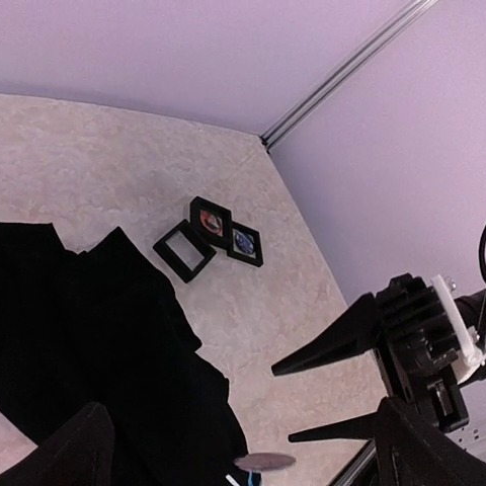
Seen from the camera, the garment @ [65, 329] lies at a depth of 32.0 cm.
With respect to the fingers, the garment @ [65, 329] is located on the left.
